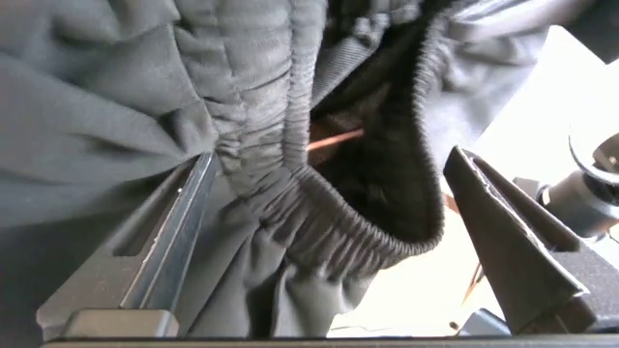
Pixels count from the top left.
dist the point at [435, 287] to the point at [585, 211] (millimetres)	216
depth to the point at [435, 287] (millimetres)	449
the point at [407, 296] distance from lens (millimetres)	441
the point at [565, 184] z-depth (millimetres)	432
